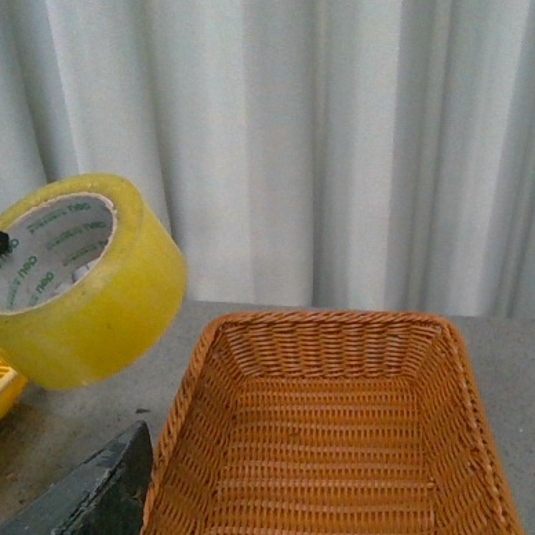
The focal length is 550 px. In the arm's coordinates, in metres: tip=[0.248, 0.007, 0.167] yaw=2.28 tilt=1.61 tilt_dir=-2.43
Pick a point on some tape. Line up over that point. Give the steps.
Tape: at (83, 293)
Spot straight below the gripper: below the image
Offset right in the image ≈ -0.116 m
Offset up in the image ≈ 0.142 m
Image right, in the arm's axes = (cos(yaw), sin(yaw)) = (cos(2.28), sin(2.28)) = (-0.651, 0.759)
Image up, in the arm's axes = (-sin(yaw), cos(yaw)) = (-0.759, -0.651)
Move = offset right · image right + offset up · image up = -0.116 · (-0.651, 0.759) + 0.142 · (-0.759, -0.651) = (-0.032, -0.180) m
Target = tip + move = (0.248, 0.007) + (-0.032, -0.180) = (0.216, -0.173) m
Length of the move = √((-0.032)² + (-0.180)²) = 0.183 m
Lined up before the move (within 0.02 m)? 0.183 ≥ 0.02, so no
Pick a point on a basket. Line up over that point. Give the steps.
Basket: at (328, 498)
Spot straight below the gripper: below the image
Offset right in the image ≈ -0.009 m
Offset up in the image ≈ 0.233 m
Image right, in the arm's axes = (cos(yaw), sin(yaw)) = (cos(2.28), sin(2.28)) = (-0.651, 0.759)
Image up, in the arm's axes = (-sin(yaw), cos(yaw)) = (-0.759, -0.651)
Move = offset right · image right + offset up · image up = -0.009 · (-0.651, 0.759) + 0.233 · (-0.759, -0.651) = (-0.171, -0.159) m
Target = tip + move = (0.248, 0.007) + (-0.171, -0.159) = (0.077, -0.152) m
Length of the move = √((-0.171)² + (-0.159)²) = 0.233 m
Lined up before the move (within 0.02 m)? 0.233 ≥ 0.02, so no
